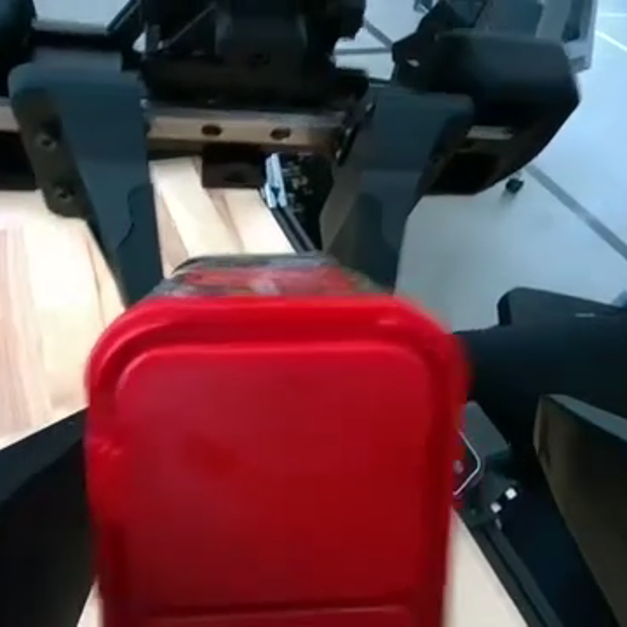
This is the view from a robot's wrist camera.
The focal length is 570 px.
You point straight at the red box at <276, 401> after moving 1.2cm to the left and 2.4cm up.
